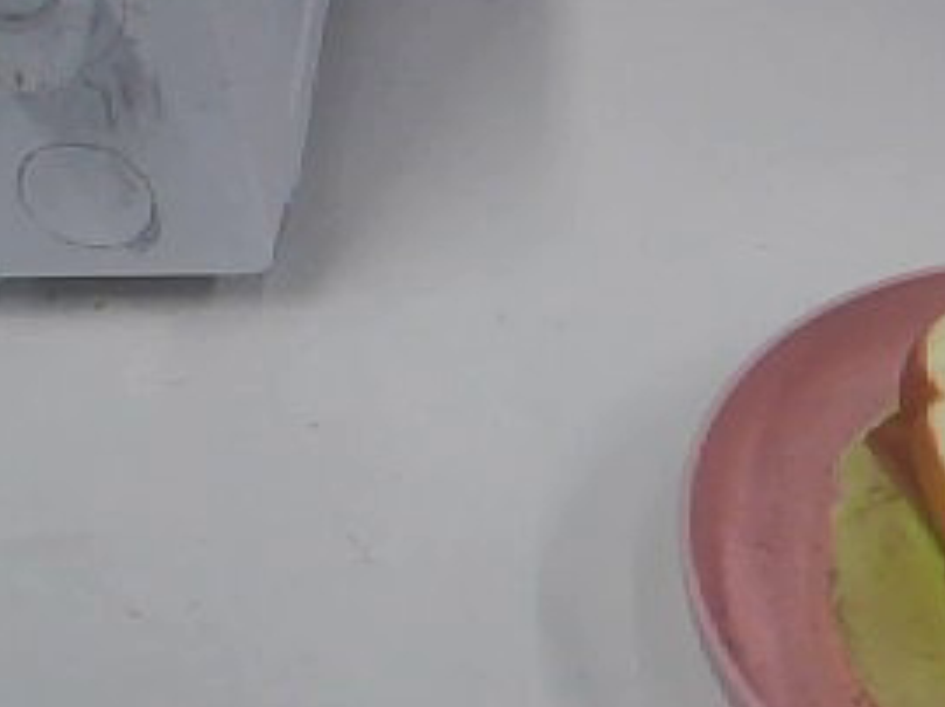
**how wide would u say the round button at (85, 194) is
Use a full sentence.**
Measured across, the round button at (85, 194) comes to 3.6 centimeters.

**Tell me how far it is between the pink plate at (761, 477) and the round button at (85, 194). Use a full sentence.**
Measured in 3D, the distance from the pink plate at (761, 477) to the round button at (85, 194) is 20.1 centimeters.

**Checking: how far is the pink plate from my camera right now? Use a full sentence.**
The pink plate appears at a camera distance of 47.1 centimeters.

